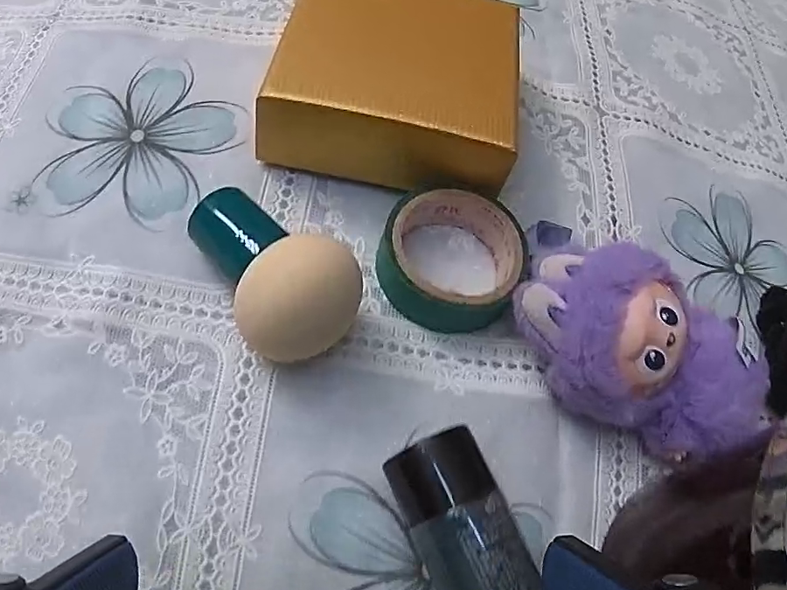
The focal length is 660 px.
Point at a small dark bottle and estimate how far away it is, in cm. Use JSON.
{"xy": [483, 572], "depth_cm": 16.2}
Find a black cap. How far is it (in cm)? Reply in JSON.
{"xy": [439, 474], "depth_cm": 16.9}
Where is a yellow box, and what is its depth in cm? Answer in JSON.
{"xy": [390, 83], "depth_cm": 19.6}
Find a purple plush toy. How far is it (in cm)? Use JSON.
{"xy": [652, 364], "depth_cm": 17.8}
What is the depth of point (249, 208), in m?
0.19
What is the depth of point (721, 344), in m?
0.19
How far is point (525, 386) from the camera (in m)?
0.20
